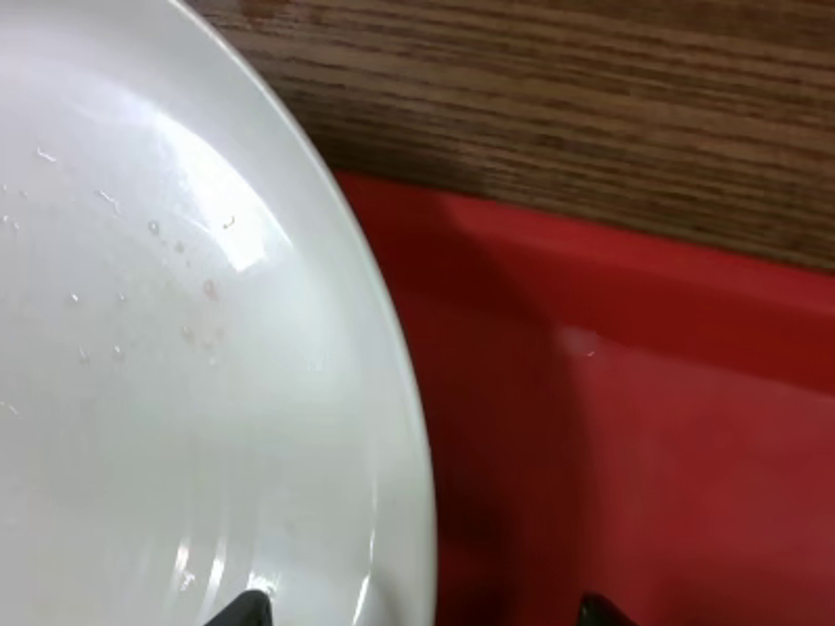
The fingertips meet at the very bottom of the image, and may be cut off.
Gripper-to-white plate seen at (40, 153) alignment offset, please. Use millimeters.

69 to the left; 57 up

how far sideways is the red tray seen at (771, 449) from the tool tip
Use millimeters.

56 to the right

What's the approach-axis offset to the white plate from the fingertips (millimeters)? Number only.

54

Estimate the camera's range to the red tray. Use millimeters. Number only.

109

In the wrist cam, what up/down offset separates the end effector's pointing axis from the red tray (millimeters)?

15 up

